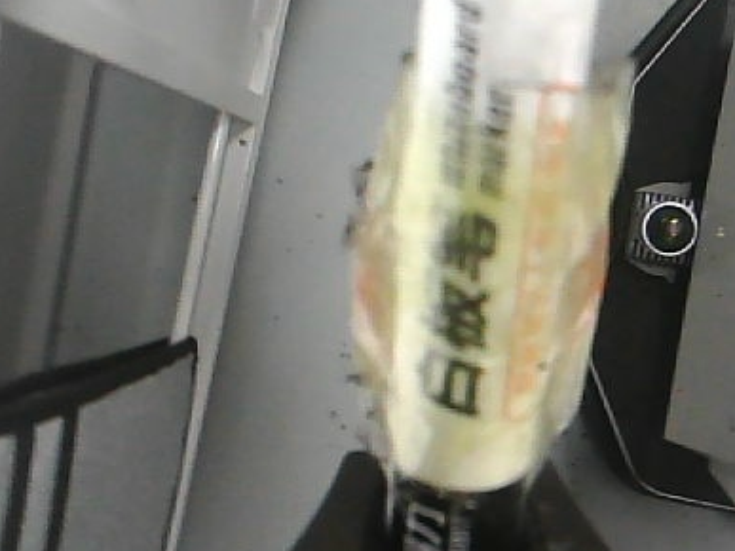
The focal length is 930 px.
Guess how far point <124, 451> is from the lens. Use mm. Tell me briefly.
516 mm from the camera.
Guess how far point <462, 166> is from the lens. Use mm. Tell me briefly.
82 mm from the camera.
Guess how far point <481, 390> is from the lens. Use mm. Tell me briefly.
89 mm from the camera.
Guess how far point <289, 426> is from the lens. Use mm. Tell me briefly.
1066 mm from the camera.
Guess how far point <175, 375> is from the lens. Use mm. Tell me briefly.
578 mm from the camera.
